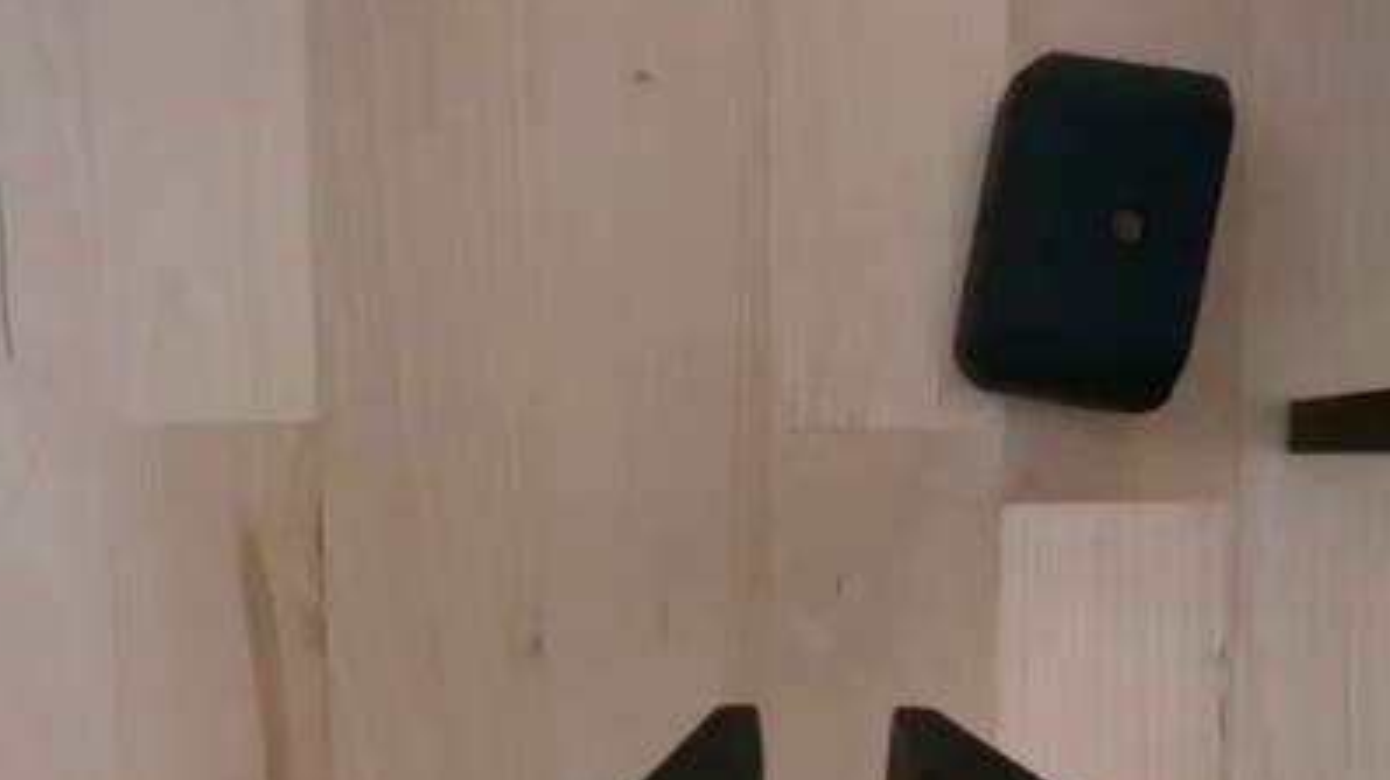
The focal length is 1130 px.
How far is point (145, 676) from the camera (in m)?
0.244
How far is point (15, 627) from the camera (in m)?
0.245
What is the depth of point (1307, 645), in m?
0.232
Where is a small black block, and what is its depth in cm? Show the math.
Position in the image: (1111, 145)
Endpoints: (1065, 399), (1125, 65)
Size in the image = √((1125 − 1065)² + (399 − 65)²) = 339 px
Actual size ≈ 6.1 cm
Depth = focal length × actual size / size in the image = 1130 × 6.1 / 339 = 20.3 cm
